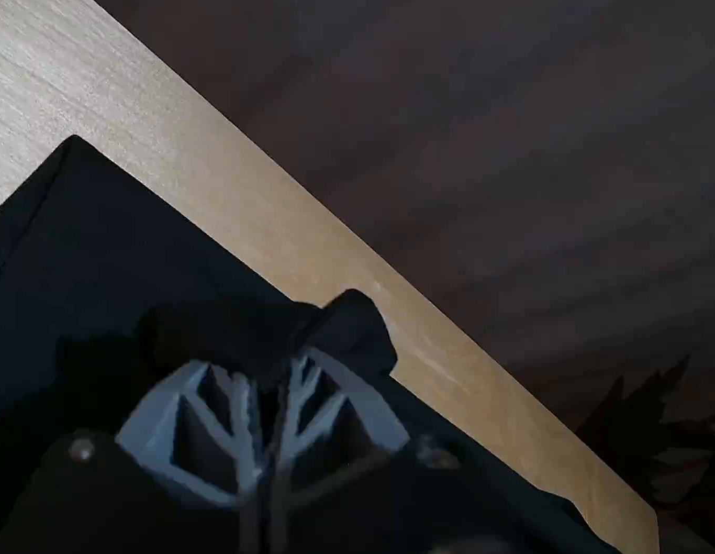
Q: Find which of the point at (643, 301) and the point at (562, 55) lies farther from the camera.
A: The point at (643, 301).
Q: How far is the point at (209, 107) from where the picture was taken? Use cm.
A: Approx. 25.4 cm.
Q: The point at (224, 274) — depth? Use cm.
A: Approx. 21.4 cm.
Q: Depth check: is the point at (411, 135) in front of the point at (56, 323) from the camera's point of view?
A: No.
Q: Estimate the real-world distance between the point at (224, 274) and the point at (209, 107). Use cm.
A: Approx. 10.0 cm.
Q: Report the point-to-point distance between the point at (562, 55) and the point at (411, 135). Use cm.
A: Approx. 28.2 cm.
